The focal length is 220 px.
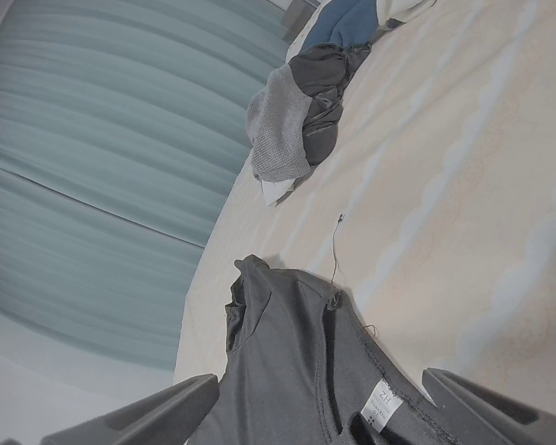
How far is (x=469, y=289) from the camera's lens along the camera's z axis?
0.275 feet

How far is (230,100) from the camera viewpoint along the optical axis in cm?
138.8

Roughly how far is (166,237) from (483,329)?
5.820ft

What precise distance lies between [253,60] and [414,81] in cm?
148.1

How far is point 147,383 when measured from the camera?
183.7 cm

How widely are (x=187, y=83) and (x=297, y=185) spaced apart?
1379 mm

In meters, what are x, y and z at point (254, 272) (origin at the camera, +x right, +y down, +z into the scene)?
(-0.032, 0.065, 0.293)

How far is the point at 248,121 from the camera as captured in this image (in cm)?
40.0

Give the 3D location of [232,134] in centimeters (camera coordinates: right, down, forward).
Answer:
(-30.3, -57.8, 145.8)

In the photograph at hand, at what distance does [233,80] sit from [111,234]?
133.0 centimetres

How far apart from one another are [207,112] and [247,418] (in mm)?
1552

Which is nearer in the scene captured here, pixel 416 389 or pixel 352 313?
pixel 416 389

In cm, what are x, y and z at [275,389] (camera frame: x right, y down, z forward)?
(-0.8, 16.7, 18.9)

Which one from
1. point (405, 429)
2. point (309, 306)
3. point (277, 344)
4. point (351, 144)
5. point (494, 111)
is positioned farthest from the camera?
point (351, 144)

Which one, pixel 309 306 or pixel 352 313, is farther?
pixel 309 306

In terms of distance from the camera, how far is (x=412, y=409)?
0.077 meters

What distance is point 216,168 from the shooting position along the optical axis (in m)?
1.505

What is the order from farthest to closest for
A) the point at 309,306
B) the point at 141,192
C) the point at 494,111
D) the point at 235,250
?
the point at 141,192 > the point at 235,250 > the point at 309,306 > the point at 494,111

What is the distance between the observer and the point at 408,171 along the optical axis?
158 mm

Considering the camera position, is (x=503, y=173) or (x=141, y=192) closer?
(x=503, y=173)

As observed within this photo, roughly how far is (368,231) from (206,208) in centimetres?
152.4

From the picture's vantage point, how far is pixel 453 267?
0.097 m

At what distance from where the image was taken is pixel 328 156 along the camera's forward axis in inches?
11.80
